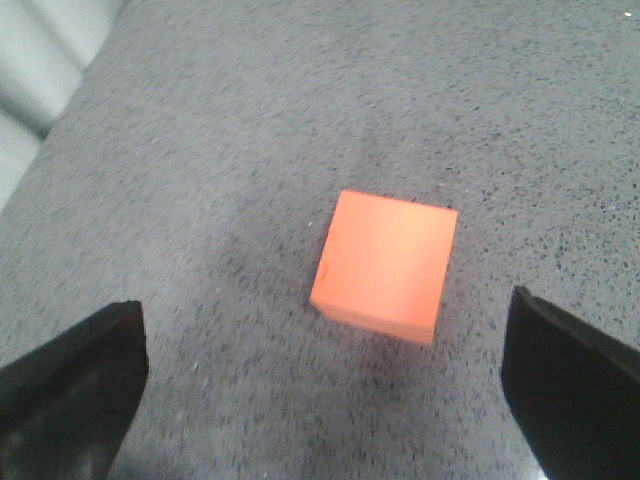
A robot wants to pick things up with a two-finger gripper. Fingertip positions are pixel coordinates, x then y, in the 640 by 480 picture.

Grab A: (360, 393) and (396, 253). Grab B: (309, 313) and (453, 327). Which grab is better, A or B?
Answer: B

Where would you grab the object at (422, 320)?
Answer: [[317, 254], [466, 290]]

